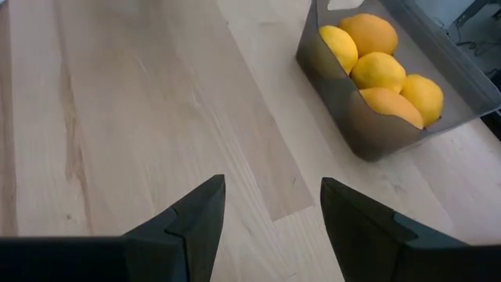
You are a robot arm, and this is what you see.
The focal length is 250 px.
Q1. By how much, and which way, is the dark bin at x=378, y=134 off to the side of the gripper?
1) 11.1 cm right
2) 11.1 cm left
A1. 1

Q2. How much more must the gripper move forward for its fingers to be level with the dark bin?
1) 13.5 cm
2) 19.0 cm
3) 26.8 cm
A2. 1

